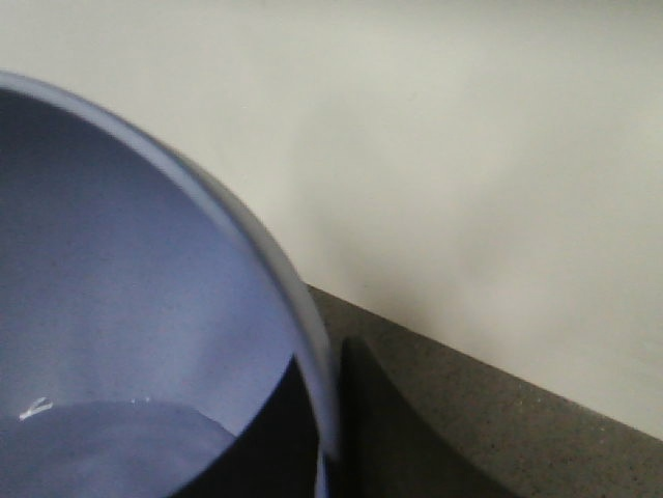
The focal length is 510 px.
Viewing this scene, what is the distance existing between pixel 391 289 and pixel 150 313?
0.894 feet

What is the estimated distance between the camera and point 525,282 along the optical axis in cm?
32.9

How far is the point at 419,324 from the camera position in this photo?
404 mm

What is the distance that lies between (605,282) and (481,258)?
0.073 m

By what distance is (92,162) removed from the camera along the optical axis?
126 mm

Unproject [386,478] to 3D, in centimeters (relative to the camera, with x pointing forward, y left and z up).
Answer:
(6.4, -0.6, -3.0)

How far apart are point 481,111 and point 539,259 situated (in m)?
0.100

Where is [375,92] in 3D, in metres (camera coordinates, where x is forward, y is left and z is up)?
(0.310, -0.024, 0.089)

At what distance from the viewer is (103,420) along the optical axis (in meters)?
0.153

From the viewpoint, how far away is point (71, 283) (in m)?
0.149

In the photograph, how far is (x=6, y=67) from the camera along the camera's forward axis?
511 mm

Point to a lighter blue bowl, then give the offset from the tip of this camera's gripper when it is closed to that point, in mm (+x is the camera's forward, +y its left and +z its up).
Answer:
(115,301), offset (32, 65, 13)

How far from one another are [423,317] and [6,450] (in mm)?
300

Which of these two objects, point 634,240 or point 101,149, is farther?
point 634,240

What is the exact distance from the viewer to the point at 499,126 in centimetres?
28.1

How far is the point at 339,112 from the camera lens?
0.332 meters

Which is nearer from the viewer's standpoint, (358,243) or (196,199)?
(196,199)
